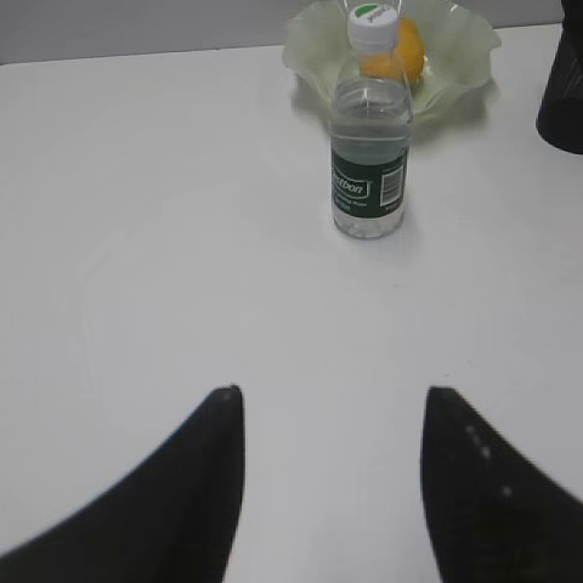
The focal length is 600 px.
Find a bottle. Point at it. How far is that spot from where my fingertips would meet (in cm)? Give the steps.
Where the fingertips would meet: pixel (331, 447), depth: about 12.0 cm
Bottle: pixel (371, 103), depth: about 40.0 cm
Forward = object depth - fingertip depth = 40.0 - 12.0 = 28.0 cm
Right of the fingertips: about 3.2 cm
Down from the fingertips: about -14.7 cm
Total distance = sqrt(forward^2 + right^2 + down^2) = sqrt(28.0^2 + 3.2^2 + (-14.7)^2) = 31.8 cm
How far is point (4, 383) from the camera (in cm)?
40.1
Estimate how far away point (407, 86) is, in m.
0.412
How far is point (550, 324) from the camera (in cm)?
42.2
